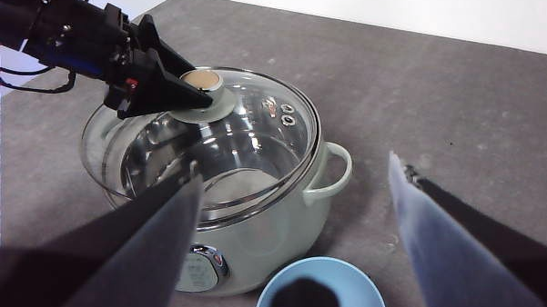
Teleop check: in the wrist view, should I jog up or down to line up with the blue bowl located at x=355, y=290, and how far? Measure in metres.
=> 0.252 m down
Would you need to slide right to line up with the blue bowl located at x=355, y=290?
=> Yes
Along the gripper's pointing direction, would the blue bowl located at x=355, y=290 lie beyond a 0.12 m advance?
=> Yes
